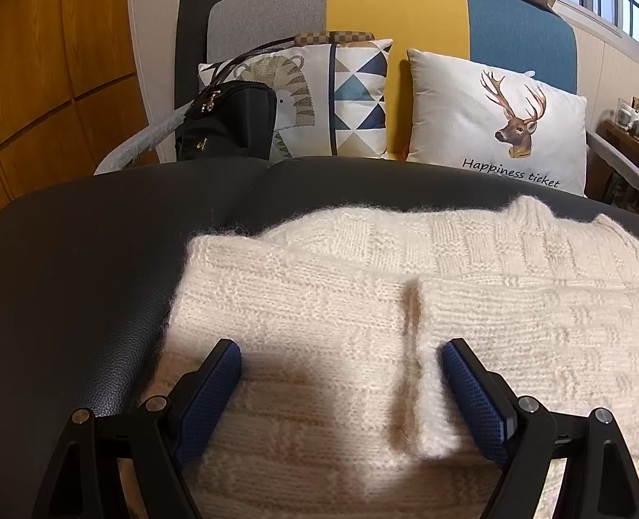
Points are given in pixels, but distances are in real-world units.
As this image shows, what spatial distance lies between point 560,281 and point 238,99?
1.993 feet

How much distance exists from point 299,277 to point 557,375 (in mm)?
120

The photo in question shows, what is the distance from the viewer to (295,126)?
0.627 meters

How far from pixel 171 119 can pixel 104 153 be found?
22.71 inches

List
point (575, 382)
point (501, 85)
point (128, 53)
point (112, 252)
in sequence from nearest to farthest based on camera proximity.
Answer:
point (575, 382) < point (112, 252) < point (501, 85) < point (128, 53)

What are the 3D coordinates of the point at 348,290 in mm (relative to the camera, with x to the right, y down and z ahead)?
(12, 13, 125)

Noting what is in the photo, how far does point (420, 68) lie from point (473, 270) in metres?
0.637

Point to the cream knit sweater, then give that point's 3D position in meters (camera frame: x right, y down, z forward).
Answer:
(439,329), at (0.047, 0.027, 0.107)

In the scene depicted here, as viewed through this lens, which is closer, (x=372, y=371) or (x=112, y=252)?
(x=372, y=371)

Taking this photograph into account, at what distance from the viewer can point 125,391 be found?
0.395 ft

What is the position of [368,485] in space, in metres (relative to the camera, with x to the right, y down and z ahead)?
(0.014, 0.073, 0.073)

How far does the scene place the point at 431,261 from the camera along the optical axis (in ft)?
0.464

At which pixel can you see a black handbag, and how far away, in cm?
(229, 122), 55.5 cm

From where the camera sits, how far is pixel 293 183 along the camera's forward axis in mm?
257

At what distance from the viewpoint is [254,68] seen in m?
0.596

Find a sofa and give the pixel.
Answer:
[391,7]

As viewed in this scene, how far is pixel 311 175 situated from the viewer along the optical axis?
0.872ft

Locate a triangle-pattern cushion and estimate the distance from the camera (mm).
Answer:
[338, 98], 576 mm

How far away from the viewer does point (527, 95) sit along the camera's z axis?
48.5 centimetres

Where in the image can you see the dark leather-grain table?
[65, 281]

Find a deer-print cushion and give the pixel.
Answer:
[497, 122]

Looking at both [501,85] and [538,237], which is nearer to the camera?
[538,237]

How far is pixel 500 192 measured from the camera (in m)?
0.229
